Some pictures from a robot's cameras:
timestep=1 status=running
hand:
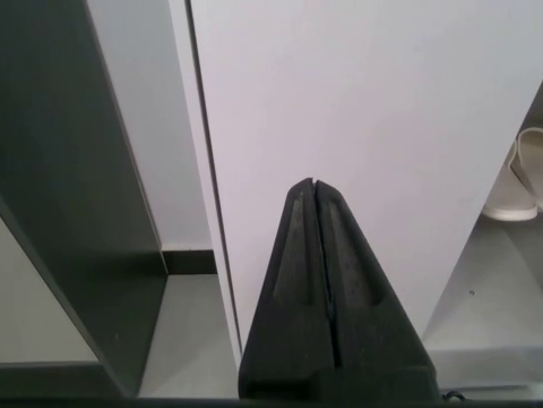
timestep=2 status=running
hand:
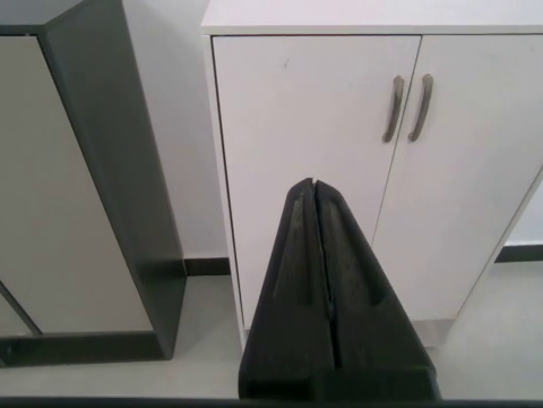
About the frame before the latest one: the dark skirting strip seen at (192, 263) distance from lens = 77.4 centimeters
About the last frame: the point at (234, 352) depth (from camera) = 93.8 centimeters
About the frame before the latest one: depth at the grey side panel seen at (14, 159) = 34.7 centimeters
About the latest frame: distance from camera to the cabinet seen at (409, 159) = 53.8 centimeters
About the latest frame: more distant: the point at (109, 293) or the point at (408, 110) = the point at (109, 293)
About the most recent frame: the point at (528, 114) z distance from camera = 49.1 centimeters
